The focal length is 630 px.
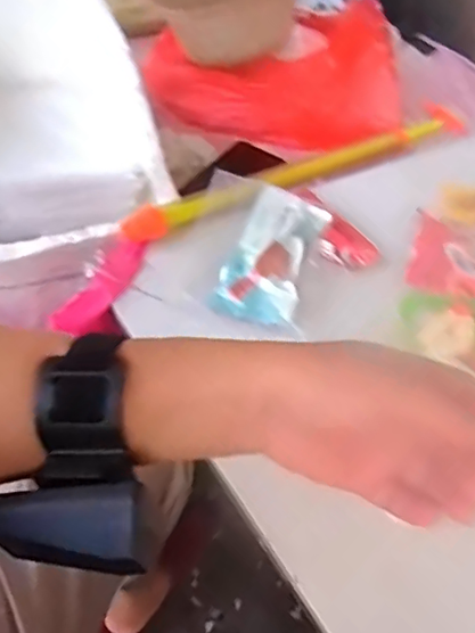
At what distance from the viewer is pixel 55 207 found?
0.653 m

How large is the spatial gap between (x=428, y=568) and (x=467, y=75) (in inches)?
33.78

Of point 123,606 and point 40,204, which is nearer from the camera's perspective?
point 40,204

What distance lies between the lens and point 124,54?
0.724 metres

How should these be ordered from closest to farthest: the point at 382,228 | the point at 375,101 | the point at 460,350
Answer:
the point at 460,350, the point at 382,228, the point at 375,101

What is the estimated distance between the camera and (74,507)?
26.7 centimetres

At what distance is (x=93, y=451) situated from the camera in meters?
0.278

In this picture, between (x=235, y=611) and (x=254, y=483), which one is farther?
(x=235, y=611)

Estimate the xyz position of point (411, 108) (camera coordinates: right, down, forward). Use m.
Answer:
(0.273, -0.325, 0.966)

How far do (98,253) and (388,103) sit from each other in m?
0.508

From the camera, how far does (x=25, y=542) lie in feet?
0.886

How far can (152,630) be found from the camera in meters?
0.860

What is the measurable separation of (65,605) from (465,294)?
463mm

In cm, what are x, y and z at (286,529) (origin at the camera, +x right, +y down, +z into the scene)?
(3.8, 16.1, 48.4)

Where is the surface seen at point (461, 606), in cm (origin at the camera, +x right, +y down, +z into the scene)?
(16.6, 21.4, 46.7)

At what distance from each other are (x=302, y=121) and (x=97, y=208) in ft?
1.062

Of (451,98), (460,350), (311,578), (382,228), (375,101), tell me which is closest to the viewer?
(311,578)

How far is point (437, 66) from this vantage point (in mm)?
1048

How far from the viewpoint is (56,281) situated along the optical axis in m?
0.647

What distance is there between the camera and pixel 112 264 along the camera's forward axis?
2.015 ft

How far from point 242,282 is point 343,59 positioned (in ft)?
1.281

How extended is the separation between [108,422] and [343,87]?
2.249 feet

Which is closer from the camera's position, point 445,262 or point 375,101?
point 445,262
